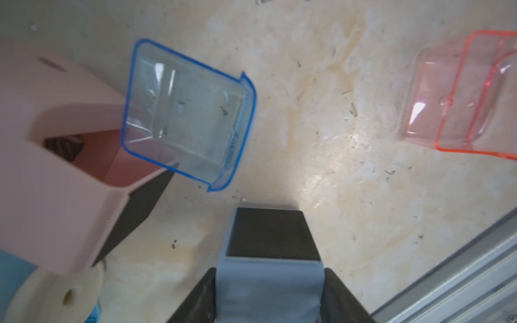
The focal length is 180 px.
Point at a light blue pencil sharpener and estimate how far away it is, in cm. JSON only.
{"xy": [268, 234], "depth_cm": 9.7}
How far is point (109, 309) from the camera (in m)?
0.14
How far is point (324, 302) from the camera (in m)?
0.08
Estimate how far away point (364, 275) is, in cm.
14.5
